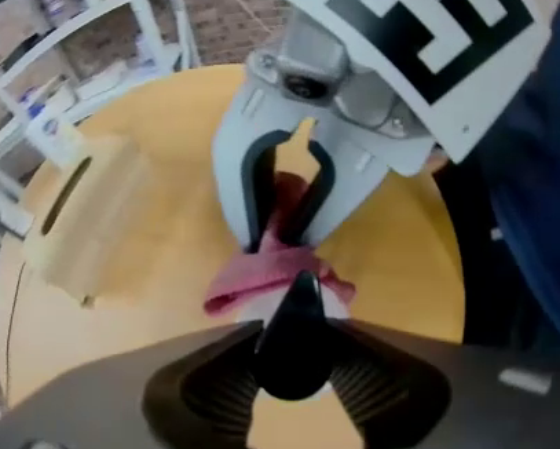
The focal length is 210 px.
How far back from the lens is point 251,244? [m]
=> 0.143 meters
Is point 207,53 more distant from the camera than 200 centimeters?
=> No
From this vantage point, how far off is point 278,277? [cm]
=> 12.3 centimeters
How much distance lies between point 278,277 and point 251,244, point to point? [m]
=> 0.033 meters
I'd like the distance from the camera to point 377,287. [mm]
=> 221 millimeters
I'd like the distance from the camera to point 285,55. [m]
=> 0.071 meters
